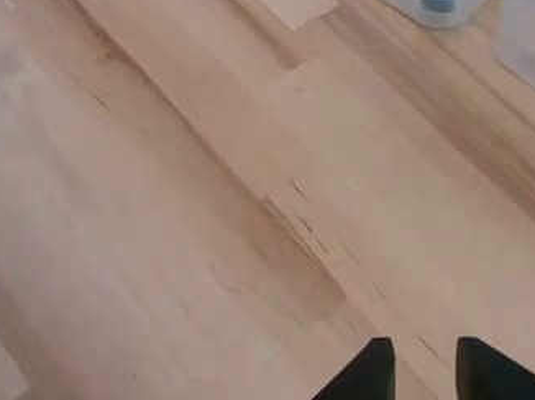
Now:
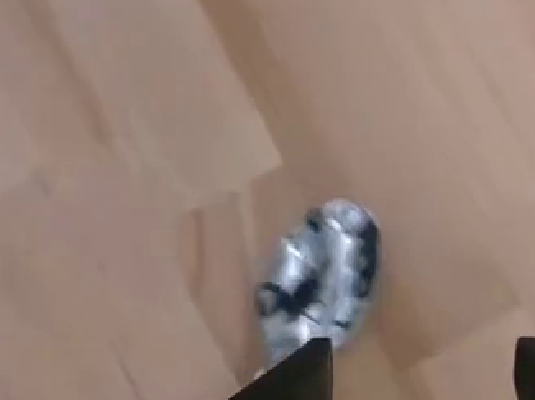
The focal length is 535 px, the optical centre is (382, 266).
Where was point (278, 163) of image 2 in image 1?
[25, 388]
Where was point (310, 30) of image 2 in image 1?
[49, 291]
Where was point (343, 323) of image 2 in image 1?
out of view
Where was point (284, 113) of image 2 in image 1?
[29, 352]
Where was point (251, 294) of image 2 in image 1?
out of view
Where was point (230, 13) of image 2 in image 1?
out of view
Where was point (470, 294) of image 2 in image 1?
out of view
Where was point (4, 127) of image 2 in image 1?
out of view
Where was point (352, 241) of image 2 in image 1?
out of view
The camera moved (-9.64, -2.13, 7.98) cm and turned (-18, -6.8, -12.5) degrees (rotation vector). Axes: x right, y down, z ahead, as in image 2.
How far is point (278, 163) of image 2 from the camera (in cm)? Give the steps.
Match in image 1: (25, 388)
Lens distortion: small
Corrected for the turn = (25, 388) rotated by (18, 6.8, 12.5) degrees = (111, 148)
Shift in x = 111 - 278 = -167 px
Pixels from centre = 111 - 382 = -271 px
Depth = (focal length × move right - pixels from centre × move ahead) / shift = (535 × (-9.64) - (-271) × 7.98) / (-167) = (-5157.4 - (-2162.58)) / (-167) = -2994.82 / (-167) = 17.9 cm
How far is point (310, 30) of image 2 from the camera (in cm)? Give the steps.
Match in image 1: (49, 291)
Lens distortion: small
Corrected for the turn = (49, 291) rotated by (18, 6.8, 12.5) degrees = (137, 58)
Shift in x = 137 - 310 = -173 px
Pixels from centre = 137 - 382 = -245 px
Depth = (focal length × move right - pixels from centre × move ahead) / shift = (535 × (-9.64) - (-245) × 7.98) / (-173) = (-5157.4 - (-1955.1)) / (-173) = -3202.3 / (-173) = 18.5 cm
